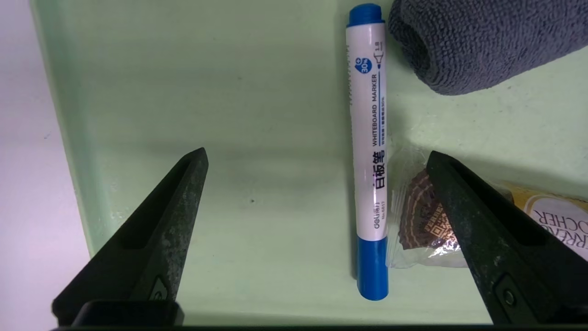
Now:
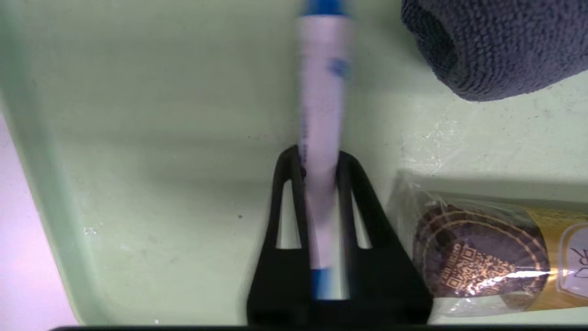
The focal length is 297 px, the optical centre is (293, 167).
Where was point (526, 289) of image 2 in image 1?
hidden
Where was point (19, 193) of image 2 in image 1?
[55, 181]
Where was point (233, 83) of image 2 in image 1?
[250, 84]
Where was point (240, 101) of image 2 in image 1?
[256, 99]
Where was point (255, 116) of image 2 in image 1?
[267, 111]
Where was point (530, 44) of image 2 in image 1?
[479, 48]
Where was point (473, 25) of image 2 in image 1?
[439, 34]
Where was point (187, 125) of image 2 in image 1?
[209, 119]
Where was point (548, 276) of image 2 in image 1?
hidden
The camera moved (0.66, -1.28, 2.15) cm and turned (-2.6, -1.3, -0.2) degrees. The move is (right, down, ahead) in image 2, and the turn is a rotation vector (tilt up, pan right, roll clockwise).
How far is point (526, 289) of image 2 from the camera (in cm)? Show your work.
Same point in image 1: hidden, so can't triangulate
Estimated depth ≈ 10.6 cm
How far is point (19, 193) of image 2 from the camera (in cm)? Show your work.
Same point in image 1: (55, 181)
Lens distortion: small
Corrected for the turn = (55, 181) rotated by (2.6, 1.3, 0.2) degrees = (66, 167)
Disparity in x = 66 − 19 = 47 px
Pixels from centre = 66 − 293 = -227 px
Depth = (focal length × move right − pixels from centre × move ahead) ÷ disparity = (297 × 0.66 − (-227) × 2.15) ÷ 47 = (196.02 − (-488.05)) ÷ 47 = 684.07 ÷ 47 = 14.6 cm
